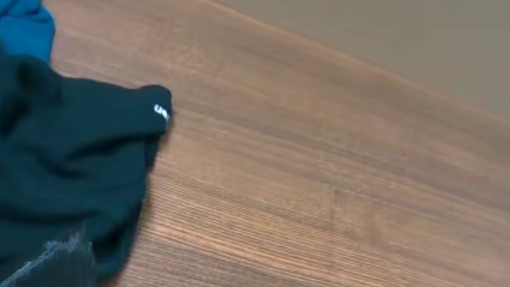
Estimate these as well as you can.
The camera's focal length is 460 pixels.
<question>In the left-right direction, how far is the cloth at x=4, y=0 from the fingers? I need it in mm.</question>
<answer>269 millimetres to the left</answer>
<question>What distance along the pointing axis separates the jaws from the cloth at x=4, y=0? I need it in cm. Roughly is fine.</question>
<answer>31 centimetres</answer>
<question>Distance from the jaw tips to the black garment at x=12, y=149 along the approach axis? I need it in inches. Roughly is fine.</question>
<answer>6 inches</answer>
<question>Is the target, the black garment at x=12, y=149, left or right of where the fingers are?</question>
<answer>Left</answer>
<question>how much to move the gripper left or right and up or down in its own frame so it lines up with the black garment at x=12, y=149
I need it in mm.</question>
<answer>180 millimetres to the left; 78 millimetres down</answer>
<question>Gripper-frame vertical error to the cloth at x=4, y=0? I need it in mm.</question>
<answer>32 millimetres down</answer>
